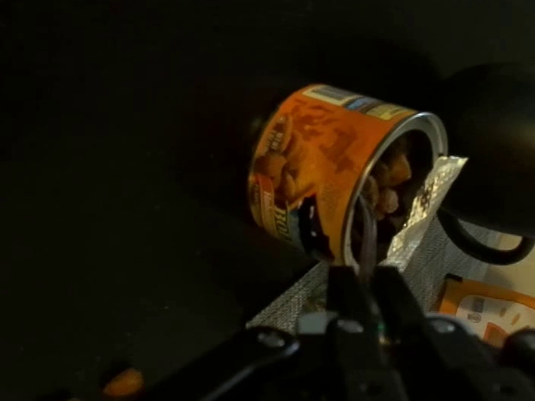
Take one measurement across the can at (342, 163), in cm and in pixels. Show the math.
Actual span ~ 7.3 cm
Opposite edges: (299, 248), (375, 99)
Span in the image = sqrt((375 - 299)**2 + (248 - 99)**2) = 167 px
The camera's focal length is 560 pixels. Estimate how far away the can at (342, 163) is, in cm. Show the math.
Depth = focal length * actual span / span in the image = 560 * 7.3 / 167 = 24.5 cm
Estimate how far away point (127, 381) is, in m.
0.27
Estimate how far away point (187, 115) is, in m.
0.23
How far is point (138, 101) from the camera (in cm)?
21.1
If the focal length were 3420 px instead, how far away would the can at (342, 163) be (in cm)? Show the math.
Depth = focal length * actual span / span in the image = 3420 * 7.3 / 167 = 149.5 cm
